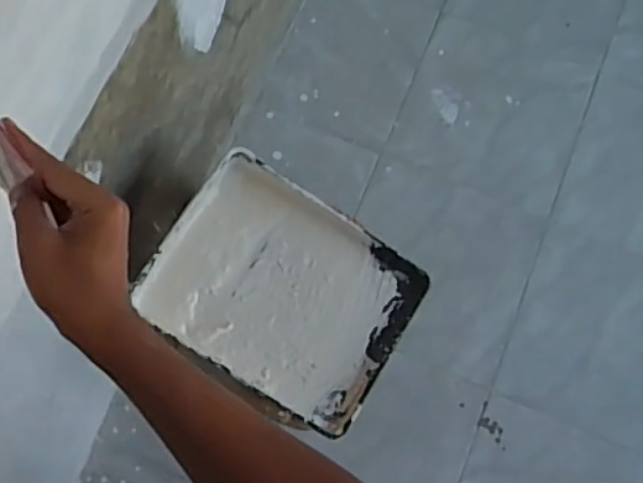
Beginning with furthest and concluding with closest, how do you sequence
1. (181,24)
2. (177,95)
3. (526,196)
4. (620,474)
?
(526,196) > (620,474) > (177,95) > (181,24)

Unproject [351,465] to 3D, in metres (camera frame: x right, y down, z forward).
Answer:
(0.059, 0.438, 1.358)

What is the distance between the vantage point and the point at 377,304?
1002 millimetres

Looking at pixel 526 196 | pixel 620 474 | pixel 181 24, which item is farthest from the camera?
pixel 526 196

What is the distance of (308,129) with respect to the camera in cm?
152.2

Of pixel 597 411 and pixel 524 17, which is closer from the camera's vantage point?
pixel 597 411

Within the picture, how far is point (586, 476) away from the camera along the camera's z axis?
1364 mm

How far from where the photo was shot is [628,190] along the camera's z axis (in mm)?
1511

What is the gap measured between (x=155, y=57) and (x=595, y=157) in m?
1.037

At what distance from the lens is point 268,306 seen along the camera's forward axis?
991mm

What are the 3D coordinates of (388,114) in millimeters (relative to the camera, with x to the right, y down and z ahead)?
(150, -282, 1537)

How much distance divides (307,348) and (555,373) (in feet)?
2.144

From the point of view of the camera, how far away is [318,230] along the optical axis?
1.010 m

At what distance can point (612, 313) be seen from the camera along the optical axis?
1.425 meters

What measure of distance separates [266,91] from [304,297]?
66.8 centimetres

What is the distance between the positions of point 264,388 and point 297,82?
0.815m

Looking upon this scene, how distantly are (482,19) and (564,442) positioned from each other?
3.096 feet

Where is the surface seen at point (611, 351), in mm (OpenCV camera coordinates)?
(590, 223, 1416)

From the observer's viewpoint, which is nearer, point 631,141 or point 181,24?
point 181,24

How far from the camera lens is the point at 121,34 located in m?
0.781

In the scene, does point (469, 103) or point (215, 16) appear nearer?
point (215, 16)

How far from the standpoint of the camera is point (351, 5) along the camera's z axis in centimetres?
158.9

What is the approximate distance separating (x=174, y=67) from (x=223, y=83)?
0.843ft
